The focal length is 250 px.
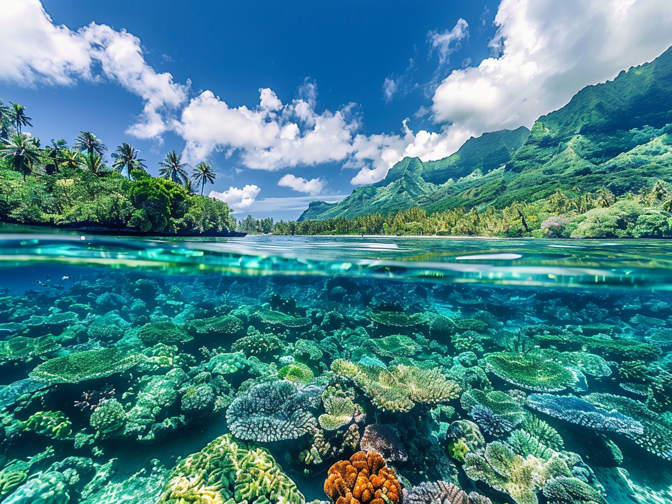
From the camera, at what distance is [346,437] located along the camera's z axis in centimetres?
616

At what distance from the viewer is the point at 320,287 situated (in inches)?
681

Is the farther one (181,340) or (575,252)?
(575,252)

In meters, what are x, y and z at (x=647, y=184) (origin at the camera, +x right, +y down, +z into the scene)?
(68.36, -14.58, 52.36)

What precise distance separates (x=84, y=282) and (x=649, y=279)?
30.5 metres

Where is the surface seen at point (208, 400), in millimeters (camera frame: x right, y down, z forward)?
(-3481, 4129, 6934)

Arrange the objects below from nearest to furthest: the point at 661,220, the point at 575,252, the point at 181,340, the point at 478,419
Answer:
1. the point at 478,419
2. the point at 181,340
3. the point at 575,252
4. the point at 661,220

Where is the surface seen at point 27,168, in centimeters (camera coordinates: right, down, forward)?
(-2952, -798, 2462)

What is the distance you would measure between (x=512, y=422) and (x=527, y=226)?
4428 cm

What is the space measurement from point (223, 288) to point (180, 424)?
42.5 feet

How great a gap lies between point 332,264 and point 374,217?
6081cm

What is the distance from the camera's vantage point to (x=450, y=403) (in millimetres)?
7311

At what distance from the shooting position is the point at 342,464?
531 cm

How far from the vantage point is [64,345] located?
930cm

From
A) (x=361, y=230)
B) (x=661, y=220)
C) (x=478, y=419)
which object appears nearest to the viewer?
(x=478, y=419)

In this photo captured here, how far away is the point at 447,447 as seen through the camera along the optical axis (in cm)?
615

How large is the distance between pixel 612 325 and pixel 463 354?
9.93m

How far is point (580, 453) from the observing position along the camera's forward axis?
6.00m

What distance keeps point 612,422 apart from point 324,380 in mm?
7693

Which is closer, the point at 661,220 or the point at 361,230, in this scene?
the point at 661,220

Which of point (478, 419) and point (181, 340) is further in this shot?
point (181, 340)

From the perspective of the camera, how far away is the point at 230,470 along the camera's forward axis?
202 inches

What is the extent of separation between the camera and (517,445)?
5.88 meters
